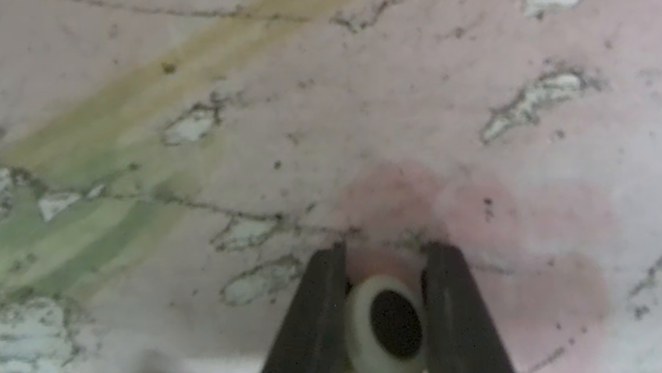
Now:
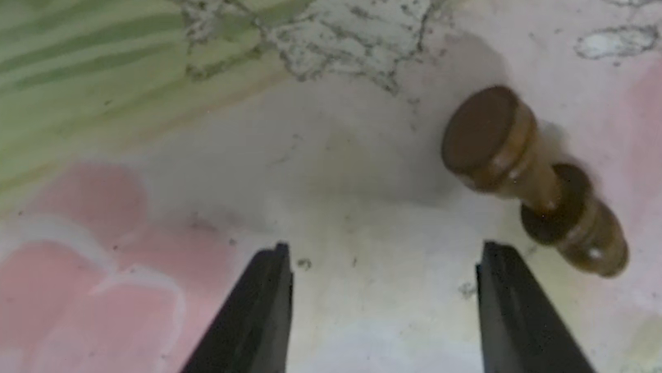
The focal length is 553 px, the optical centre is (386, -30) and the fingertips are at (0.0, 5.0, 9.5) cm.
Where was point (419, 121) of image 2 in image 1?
out of view
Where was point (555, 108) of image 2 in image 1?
[236, 357]
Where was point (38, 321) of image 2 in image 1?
out of view
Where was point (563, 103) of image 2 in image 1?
[242, 350]
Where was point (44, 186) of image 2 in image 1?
out of view
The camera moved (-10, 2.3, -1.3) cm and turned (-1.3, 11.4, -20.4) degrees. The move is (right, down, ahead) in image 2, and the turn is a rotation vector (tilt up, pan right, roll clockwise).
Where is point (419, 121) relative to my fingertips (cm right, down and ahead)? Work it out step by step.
In image 1: out of view, so can't triangulate
Estimated depth ≈ 10.4 cm
Right of the camera = (x − centre x) × depth ÷ focal length = (419 − 386) × 10.4 ÷ 553 = 0.6 cm
Down from the camera = (y − centre y) × depth ÷ focal length = (121 − (-30)) × 10.4 ÷ 553 = 2.8 cm
From the fingertips = (right, down, depth) − fingertips = (0.6, 2.8, 10.4) − (0.0, 5.0, 9.5) = (0.6, -2.2, 0.9) cm
If I closed now, would that point be between the fingertips? no
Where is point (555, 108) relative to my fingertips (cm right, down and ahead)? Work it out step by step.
In image 1: (236, 357)
Lens distortion: small
Corrected for the turn = (236, 357) rotated by (1.3, -11.4, 20.4) degrees = (-25, 275)
Disparity in x = -25 − 555 = -580 px
Pixels from centre = -25 − 386 = -411 px
Depth = (focal length × move right − pixels from centre × move ahead) ÷ disparity = (553 × (-10) − (-411) × (-1.3)) ÷ (-580) = (-5530 − 534.3) ÷ (-580) = -6064.3 ÷ (-580) = 10.5 cm
Right of the camera ≈ 3.2 cm
Down from the camera ≈ 2.4 cm
From the fingertips = (right, down, depth) − fingertips = (3.2, 2.4, 10.5) − (0.0, 5.0, 9.5) = (3.2, -2.6, 1.0) cm
If I closed now, would that point be between the fingertips? no
